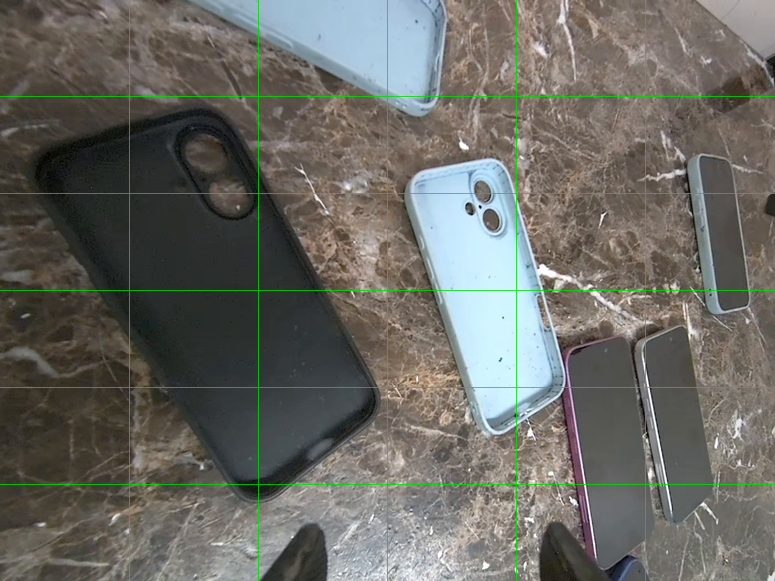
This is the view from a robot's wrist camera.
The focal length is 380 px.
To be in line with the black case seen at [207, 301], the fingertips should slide 9.3 cm to the left.
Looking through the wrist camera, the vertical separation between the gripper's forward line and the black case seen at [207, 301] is 2.8 cm up.
